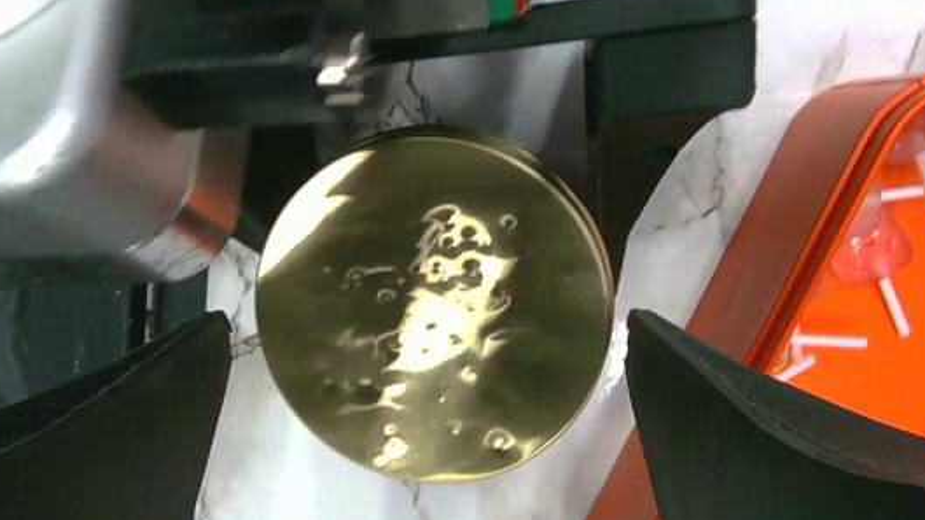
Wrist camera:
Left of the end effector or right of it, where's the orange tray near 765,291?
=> right
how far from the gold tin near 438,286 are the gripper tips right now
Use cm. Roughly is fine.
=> 1 cm
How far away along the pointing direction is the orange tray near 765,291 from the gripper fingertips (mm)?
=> 15 mm
